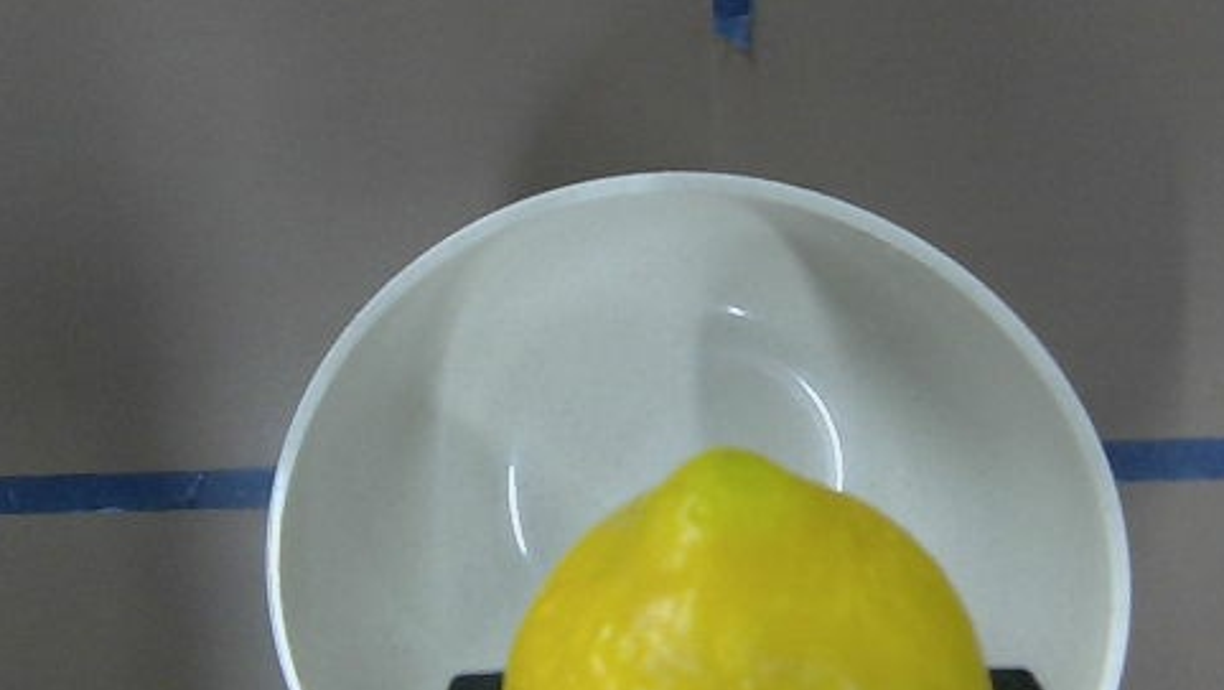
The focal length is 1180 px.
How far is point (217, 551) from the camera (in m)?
0.29
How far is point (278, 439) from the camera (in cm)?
28.6
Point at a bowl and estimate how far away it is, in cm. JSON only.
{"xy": [622, 327], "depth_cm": 26.3}
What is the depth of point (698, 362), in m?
0.27
